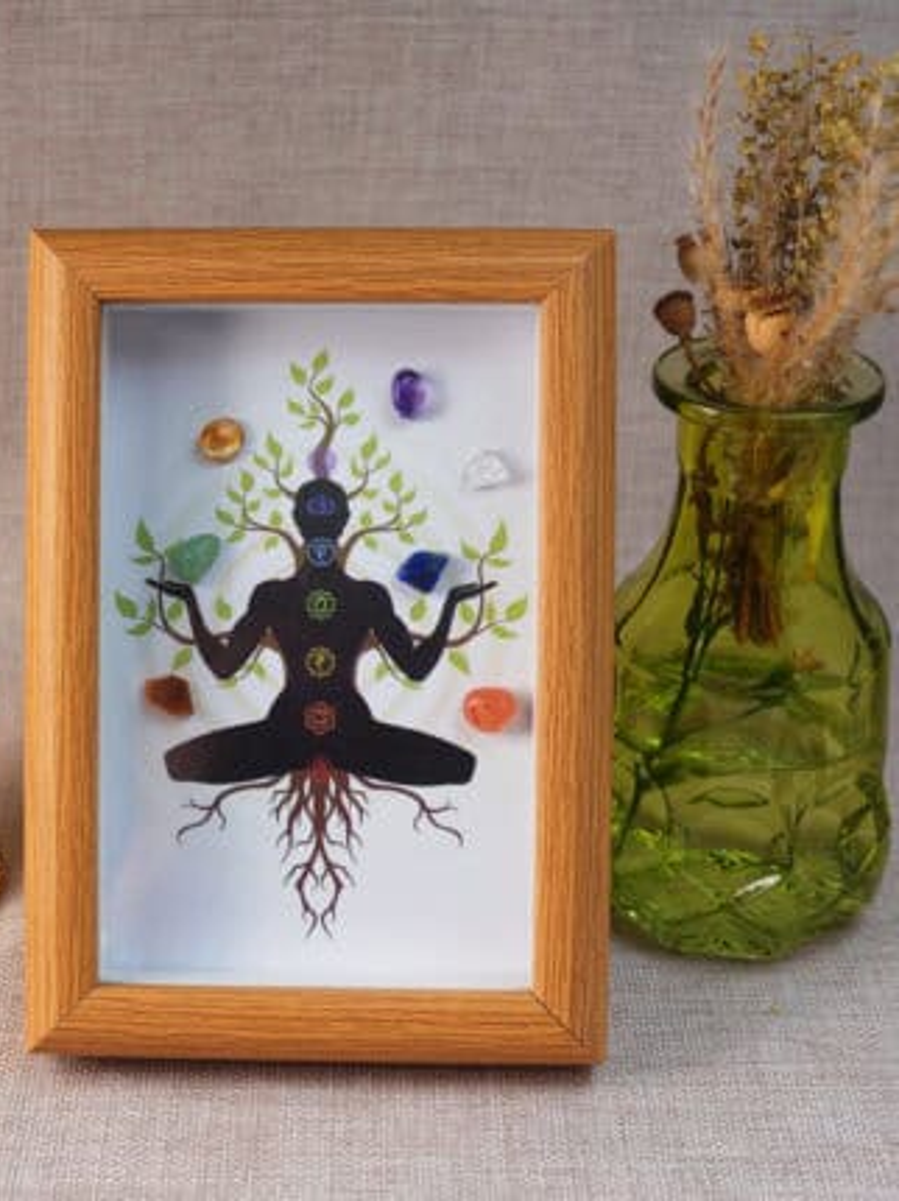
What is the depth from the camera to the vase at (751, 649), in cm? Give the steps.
Opposite edges: (705, 342), (697, 956)
Physical span parallel to the image plane: about 14.7 cm
Apparent span = sqrt((705 - 697)^2 + (956 - 342)^2) = 614 px
Focal length: about 2080 px
Depth = focal length * physical span / apparent span = 2080 * 14.7 / 614 = 49.8 cm
